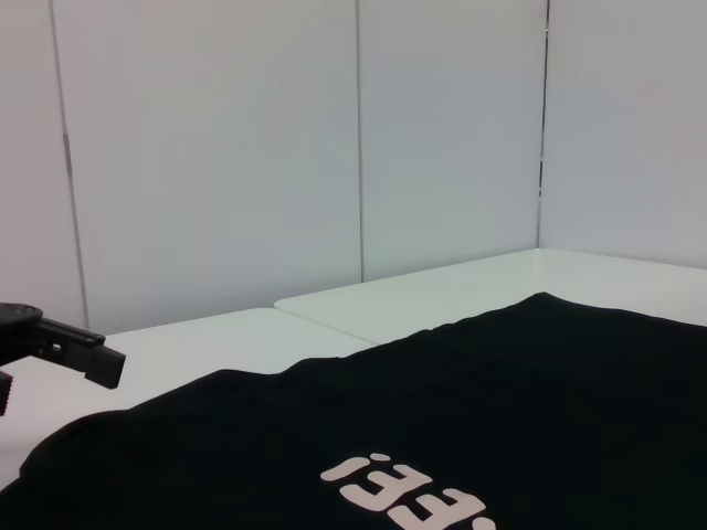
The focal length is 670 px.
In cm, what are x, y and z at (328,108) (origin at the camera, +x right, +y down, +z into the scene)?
(-4.6, -22.7, 96.6)

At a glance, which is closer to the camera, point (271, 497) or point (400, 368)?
point (271, 497)

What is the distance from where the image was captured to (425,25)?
102.8cm

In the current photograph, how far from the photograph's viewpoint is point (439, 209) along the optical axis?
3.653 feet

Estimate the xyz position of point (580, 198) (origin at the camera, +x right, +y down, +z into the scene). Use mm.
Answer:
(384, -119, 1175)

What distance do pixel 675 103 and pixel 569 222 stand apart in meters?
0.264

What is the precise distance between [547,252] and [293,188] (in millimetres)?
515

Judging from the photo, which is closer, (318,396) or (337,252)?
(318,396)

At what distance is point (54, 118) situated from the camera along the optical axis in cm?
78.2

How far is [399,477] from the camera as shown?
1.416 ft

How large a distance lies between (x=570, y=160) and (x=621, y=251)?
0.180 meters

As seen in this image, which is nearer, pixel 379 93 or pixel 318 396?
pixel 318 396

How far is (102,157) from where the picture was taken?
0.818 metres

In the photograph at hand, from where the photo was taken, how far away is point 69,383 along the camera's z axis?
626 mm

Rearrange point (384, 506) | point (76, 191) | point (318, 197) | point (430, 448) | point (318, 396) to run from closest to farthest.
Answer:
point (384, 506)
point (430, 448)
point (318, 396)
point (76, 191)
point (318, 197)

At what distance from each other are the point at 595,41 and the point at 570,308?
519mm

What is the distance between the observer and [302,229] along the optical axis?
982 mm

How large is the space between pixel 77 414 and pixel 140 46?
1.537 feet

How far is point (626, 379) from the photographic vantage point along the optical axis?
1.962 ft

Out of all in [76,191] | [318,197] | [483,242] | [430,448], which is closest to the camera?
[430,448]

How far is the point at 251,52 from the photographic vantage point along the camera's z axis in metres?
0.888

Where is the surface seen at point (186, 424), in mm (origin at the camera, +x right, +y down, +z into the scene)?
(-131, 119, 505)

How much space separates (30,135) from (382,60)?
49.4cm
